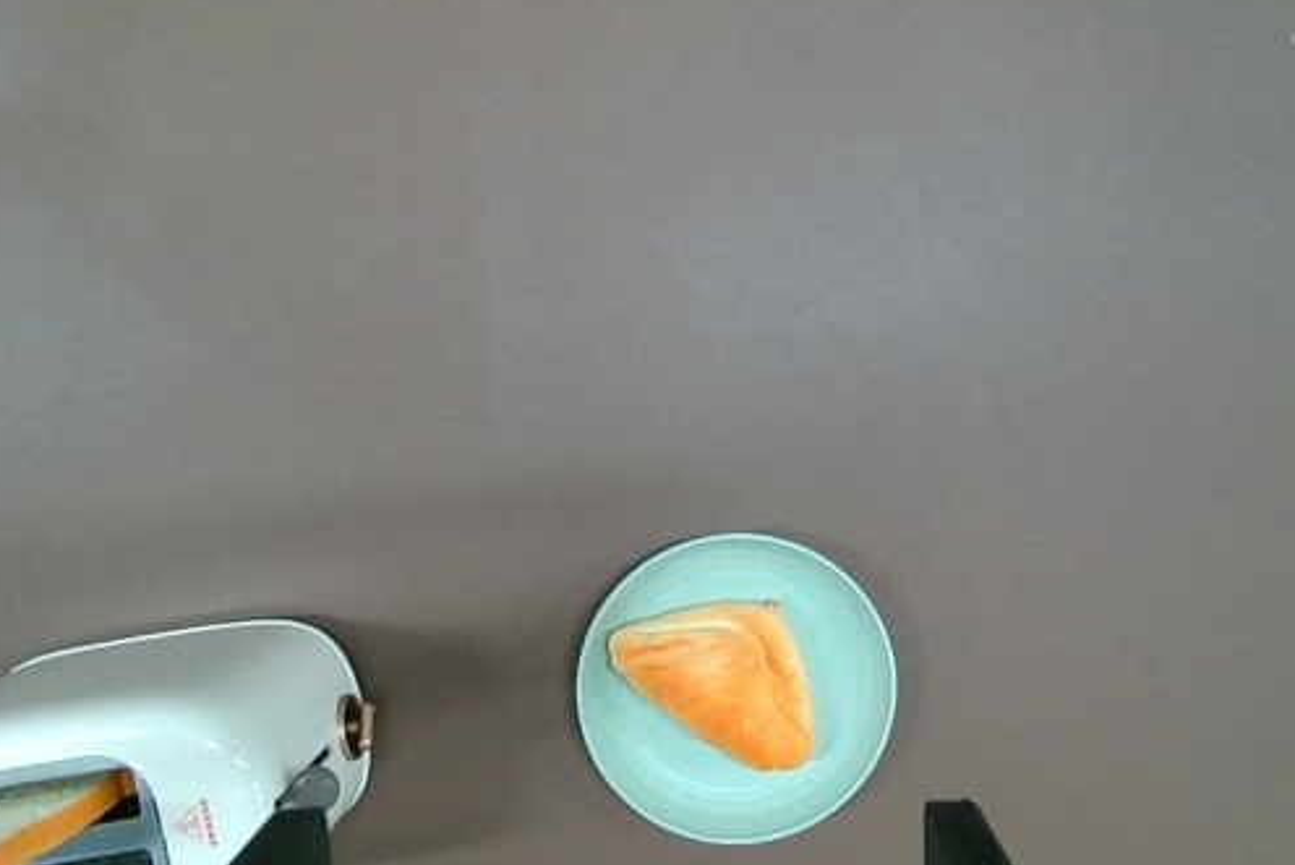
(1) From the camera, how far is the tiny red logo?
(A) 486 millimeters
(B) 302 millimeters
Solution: A
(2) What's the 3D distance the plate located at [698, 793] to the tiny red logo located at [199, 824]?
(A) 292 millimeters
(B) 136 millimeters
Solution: A
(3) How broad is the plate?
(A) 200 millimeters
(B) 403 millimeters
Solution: A
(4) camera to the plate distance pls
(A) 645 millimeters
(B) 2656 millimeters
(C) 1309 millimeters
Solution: A
